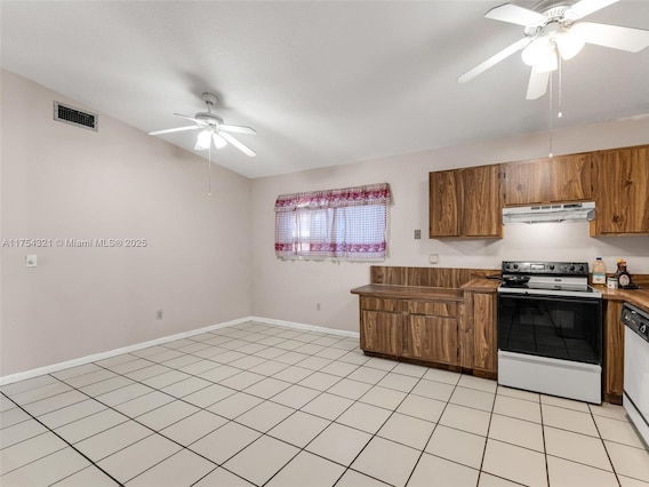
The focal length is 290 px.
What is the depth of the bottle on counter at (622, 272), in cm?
273.0
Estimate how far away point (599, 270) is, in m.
2.89
